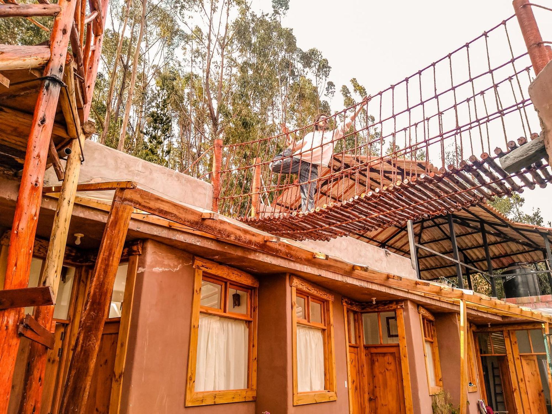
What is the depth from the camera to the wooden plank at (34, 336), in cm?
270.3
